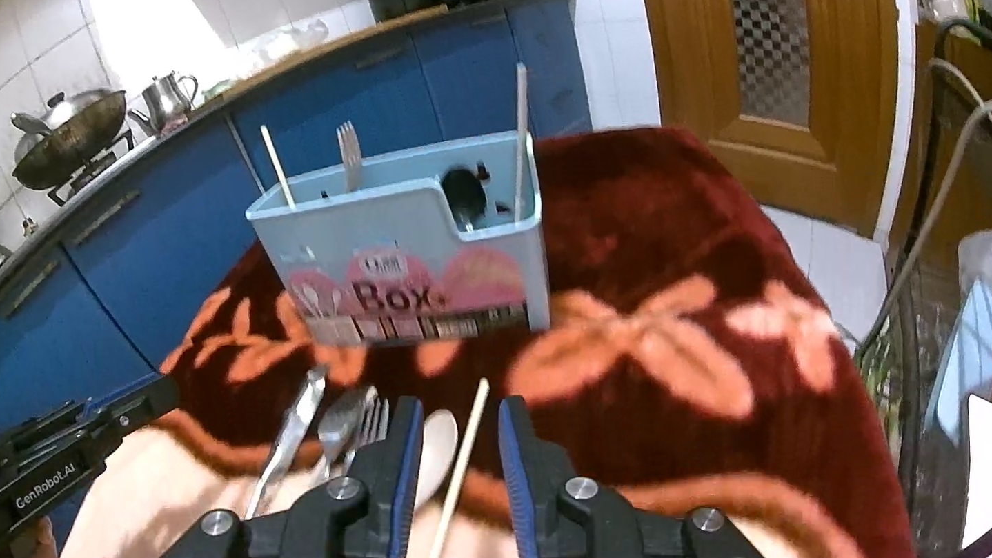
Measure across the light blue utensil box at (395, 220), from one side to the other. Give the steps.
Physical size ≈ 13.3 cm
Edge pixels: (386, 154), (412, 343)
Size in the image = √((412 - 386)² + (343 - 154)²) = 191 px
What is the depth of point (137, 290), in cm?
59.5
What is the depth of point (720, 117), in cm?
112.1
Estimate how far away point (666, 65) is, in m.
1.137
